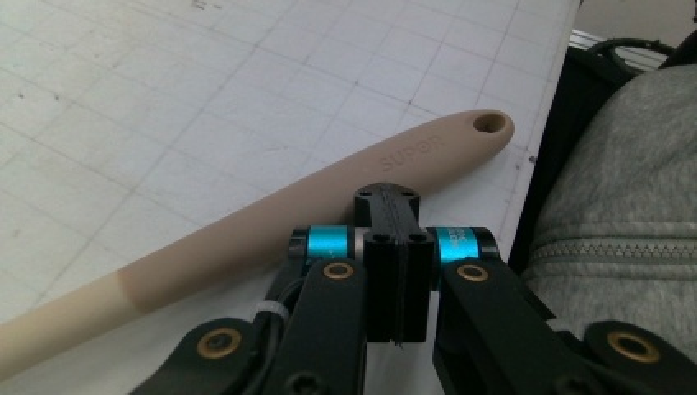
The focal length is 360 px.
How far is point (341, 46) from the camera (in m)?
0.15
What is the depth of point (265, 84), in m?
0.14
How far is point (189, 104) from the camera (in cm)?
13.9
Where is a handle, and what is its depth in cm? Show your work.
Position in the image: (329, 193)
Endpoints: (239, 210), (262, 263)
Apparent span = √((262 − 239)² + (263 − 210)²) = 58 px
Real span ≈ 1.5 cm
Distance = focal length × real span ÷ apparent span = 360 × 1.5 ÷ 58 = 9.3 cm
